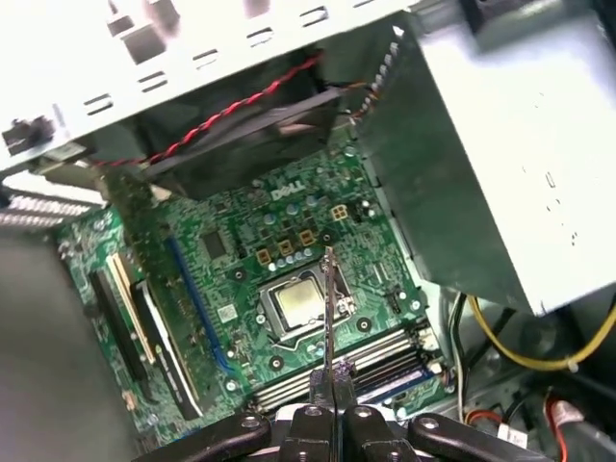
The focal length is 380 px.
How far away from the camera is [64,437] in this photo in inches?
9.02

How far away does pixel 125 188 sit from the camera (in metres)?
0.249

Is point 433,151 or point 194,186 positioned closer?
point 433,151

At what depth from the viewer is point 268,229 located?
300mm

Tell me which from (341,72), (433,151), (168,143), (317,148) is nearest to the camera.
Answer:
(168,143)

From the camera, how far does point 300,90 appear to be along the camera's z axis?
0.160 m

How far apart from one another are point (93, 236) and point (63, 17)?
0.179 metres

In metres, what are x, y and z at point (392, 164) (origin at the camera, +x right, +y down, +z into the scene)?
(0.059, -0.050, 0.262)

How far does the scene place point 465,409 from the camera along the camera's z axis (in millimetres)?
288

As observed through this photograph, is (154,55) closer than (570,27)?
No

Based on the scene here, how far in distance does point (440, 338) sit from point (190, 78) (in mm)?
269

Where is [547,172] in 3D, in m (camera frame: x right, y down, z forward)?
(0.103, -0.027, 0.162)

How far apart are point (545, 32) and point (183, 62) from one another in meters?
0.152

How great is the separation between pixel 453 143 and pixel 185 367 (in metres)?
0.190

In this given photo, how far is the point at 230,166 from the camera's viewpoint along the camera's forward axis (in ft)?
0.686

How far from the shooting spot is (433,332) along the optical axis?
0.981ft

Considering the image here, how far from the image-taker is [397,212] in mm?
297

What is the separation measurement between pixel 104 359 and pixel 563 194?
321 mm

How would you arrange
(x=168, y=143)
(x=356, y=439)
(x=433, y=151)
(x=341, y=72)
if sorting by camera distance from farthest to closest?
(x=341, y=72)
(x=433, y=151)
(x=168, y=143)
(x=356, y=439)

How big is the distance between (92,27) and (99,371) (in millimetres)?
269

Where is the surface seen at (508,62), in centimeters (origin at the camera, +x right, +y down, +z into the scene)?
(8.7, -7.5, 16.2)

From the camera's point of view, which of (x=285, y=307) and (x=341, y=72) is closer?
(x=341, y=72)

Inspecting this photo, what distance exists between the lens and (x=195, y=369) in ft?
0.782
